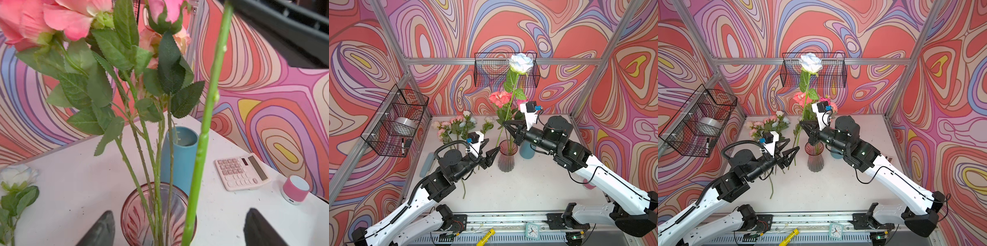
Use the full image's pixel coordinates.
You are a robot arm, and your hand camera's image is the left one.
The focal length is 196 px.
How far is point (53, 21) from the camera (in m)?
0.188
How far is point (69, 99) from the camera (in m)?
0.234
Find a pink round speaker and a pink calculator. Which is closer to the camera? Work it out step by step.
Pink round speaker: at (295, 189), depth ≈ 56.6 cm
Pink calculator: at (242, 170), depth ≈ 63.5 cm
Compare the depths: 56.6 < 63.5
Answer: pink round speaker
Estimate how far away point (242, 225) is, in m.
0.497
